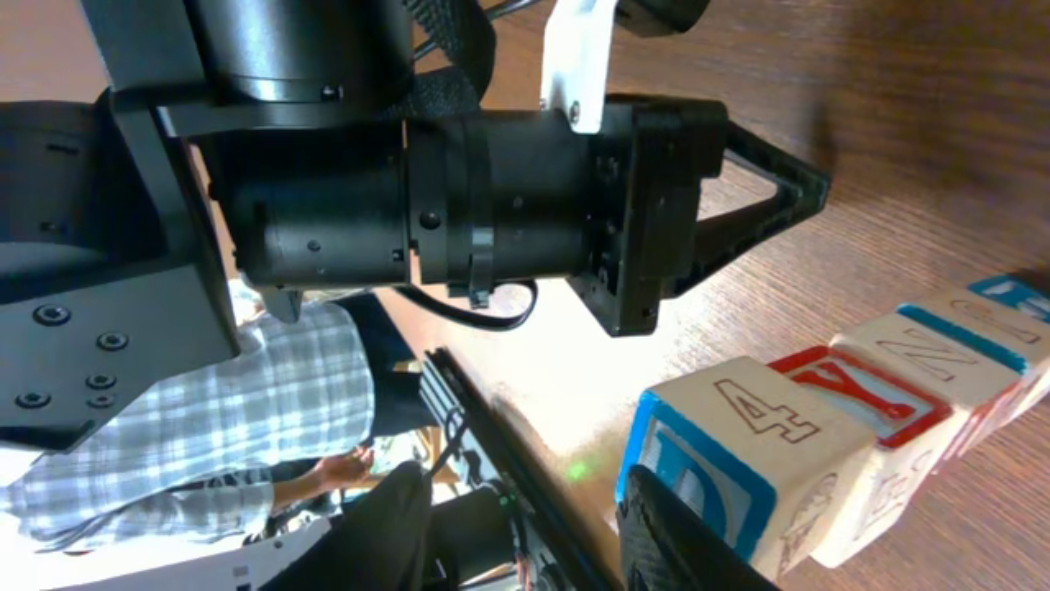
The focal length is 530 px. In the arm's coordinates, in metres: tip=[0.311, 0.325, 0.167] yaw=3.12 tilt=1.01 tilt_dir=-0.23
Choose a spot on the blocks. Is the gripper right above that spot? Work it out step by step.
Blocks: at (770, 435)
Where the gripper would land: (935, 329)
Gap right in the picture ≈ 0.024 m, after correcting for the viewing angle (in raw pixels, the point is left of the landing spot)
Gap up in the picture ≈ 0.011 m, after correcting for the viewing angle (in raw pixels, the point is below the landing spot)
Picture right, in the arm's axes = (cos(yaw), sin(yaw)) = (cos(3.12), sin(3.12)) = (-1.000, 0.022)
Picture up, in the arm's axes = (-sin(yaw), cos(yaw)) = (-0.022, -1.000)
Move = gap right × picture right + gap up × picture up = 0.024 × (-1.000, 0.022) + 0.011 × (-0.022, -1.000) = (-0.024, -0.010) m
Goal = tip + move = (0.311, 0.325) + (-0.024, -0.010) = (0.287, 0.315) m
Distance to move = √((-0.024)² + (-0.010)²) = 0.026 m
Lined up (within 0.02 m)? 0.026 ≥ 0.02, so no
